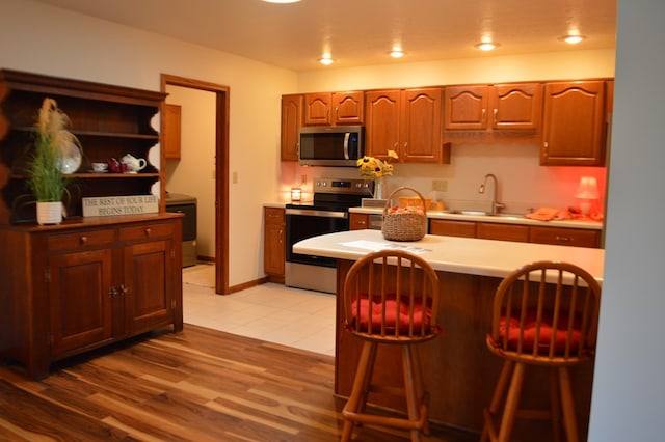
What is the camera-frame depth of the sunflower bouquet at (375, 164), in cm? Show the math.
Edge pixels: (357, 166), (398, 157)
Actual size parallel to the image plane: about 28.5 cm
Apparent size = sqrt((398 - 357)^2 + (166 - 157)^2) = 42 px
Focal length: about 530 px
Depth = focal length * actual size / apparent size = 530 * 28.5 / 42 = 359.6 cm
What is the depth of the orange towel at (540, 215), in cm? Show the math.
Edge pixels: (525, 214), (559, 214)
Actual size parallel to the image plane: about 28.3 cm
Apparent size = 559 - 525 = 34 px
Depth = focal length * actual size / apparent size = 530 * 28.3 / 34 = 441.1 cm
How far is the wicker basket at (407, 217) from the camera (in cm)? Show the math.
Edge pixels: (404, 186), (404, 241)
Actual size parallel to the image plane: about 29.7 cm
Apparent size = 241 - 186 = 55 px
Depth = focal length * actual size / apparent size = 530 * 29.7 / 55 = 286.2 cm
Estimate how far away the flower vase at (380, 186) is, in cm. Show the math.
Edge pixels: (381, 177), (379, 199)
Actual size parallel to the image plane: about 23.2 cm
Apparent size = sqrt((381 - 379)^2 + (199 - 177)^2) = 22 px
Depth = focal length * actual size / apparent size = 530 * 23.2 / 22 = 558.9 cm
